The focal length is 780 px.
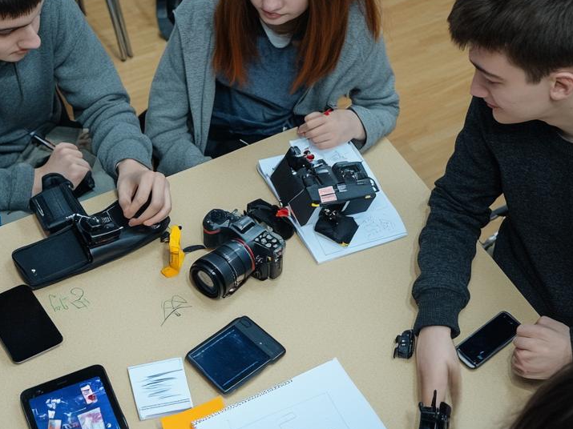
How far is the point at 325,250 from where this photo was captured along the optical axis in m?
1.57

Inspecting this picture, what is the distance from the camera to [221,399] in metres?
1.34

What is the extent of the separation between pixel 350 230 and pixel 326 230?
0.05 m

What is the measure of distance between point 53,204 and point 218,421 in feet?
1.89

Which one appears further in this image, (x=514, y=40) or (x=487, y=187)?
(x=487, y=187)

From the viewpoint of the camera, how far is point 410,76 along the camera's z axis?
3177 mm

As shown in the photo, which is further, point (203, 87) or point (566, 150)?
point (203, 87)

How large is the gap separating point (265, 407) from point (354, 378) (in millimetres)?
168

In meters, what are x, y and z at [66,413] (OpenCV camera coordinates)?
(-0.37, 0.33, 1.28)

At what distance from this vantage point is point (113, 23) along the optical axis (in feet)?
10.3

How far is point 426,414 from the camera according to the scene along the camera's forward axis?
1.29 meters

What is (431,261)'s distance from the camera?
1516 mm

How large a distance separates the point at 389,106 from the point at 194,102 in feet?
1.59

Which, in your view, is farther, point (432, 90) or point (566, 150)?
point (432, 90)

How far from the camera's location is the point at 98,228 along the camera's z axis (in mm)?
1480

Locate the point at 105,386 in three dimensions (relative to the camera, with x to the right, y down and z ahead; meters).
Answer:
(-0.31, 0.29, 1.31)

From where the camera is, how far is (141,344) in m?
1.40

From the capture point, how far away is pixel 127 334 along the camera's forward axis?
1411 mm

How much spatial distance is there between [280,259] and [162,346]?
10.9 inches

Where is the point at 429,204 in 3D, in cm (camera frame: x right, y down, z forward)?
(29, -2, 166)

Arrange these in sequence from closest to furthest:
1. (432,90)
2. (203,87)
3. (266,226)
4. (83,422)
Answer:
1. (83,422)
2. (266,226)
3. (203,87)
4. (432,90)

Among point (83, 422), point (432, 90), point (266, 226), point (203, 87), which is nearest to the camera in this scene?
point (83, 422)

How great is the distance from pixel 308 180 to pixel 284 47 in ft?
1.61
